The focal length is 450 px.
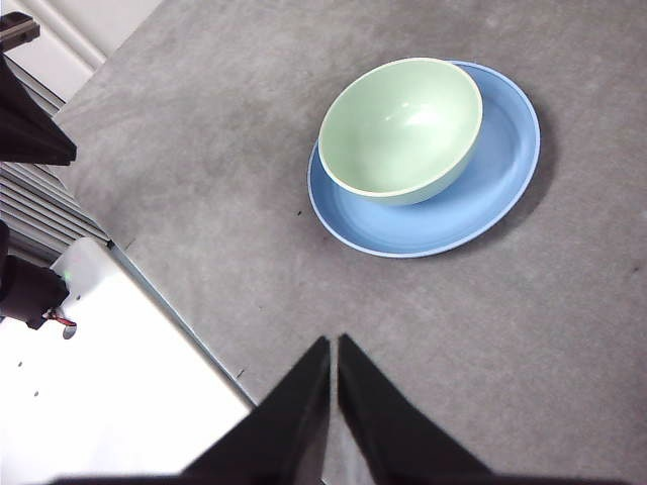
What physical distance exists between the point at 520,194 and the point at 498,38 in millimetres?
193

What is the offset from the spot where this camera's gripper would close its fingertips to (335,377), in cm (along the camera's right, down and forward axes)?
(0.2, 7.9, 23.9)

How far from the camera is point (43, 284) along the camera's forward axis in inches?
19.79

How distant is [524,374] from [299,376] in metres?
0.263

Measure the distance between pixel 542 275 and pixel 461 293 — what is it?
5.9 centimetres

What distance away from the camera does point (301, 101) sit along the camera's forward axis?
513 millimetres

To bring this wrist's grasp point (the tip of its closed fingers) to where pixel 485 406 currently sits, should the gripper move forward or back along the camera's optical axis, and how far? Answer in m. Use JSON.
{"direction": "forward", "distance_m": 0.190}

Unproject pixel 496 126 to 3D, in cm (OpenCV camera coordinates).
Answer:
(14.4, -10.0, 40.0)

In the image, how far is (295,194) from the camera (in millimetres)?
459

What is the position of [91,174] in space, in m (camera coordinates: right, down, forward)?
(-0.315, -0.088, 0.602)

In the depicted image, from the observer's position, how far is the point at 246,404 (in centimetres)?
38.1

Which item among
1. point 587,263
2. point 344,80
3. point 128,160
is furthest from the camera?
point 128,160

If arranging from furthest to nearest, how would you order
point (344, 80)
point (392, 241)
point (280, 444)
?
point (344, 80) > point (392, 241) > point (280, 444)

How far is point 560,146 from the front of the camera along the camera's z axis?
374 mm

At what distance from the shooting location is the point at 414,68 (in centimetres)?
39.0

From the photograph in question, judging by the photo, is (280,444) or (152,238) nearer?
(280,444)

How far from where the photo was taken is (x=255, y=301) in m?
0.421

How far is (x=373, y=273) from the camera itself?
39.0cm

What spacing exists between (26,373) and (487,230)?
492 mm

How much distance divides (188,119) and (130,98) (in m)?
0.134

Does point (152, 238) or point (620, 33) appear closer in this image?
point (620, 33)

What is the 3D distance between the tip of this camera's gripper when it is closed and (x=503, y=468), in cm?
23.4

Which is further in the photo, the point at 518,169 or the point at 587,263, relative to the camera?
the point at 518,169

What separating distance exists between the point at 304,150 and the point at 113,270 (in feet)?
0.824

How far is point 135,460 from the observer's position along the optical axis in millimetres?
395

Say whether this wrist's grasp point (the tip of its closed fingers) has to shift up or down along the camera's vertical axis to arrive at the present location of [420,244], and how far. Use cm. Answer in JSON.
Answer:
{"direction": "up", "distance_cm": 2.7}

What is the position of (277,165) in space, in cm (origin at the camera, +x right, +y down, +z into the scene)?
(-5.7, -8.1, 48.5)
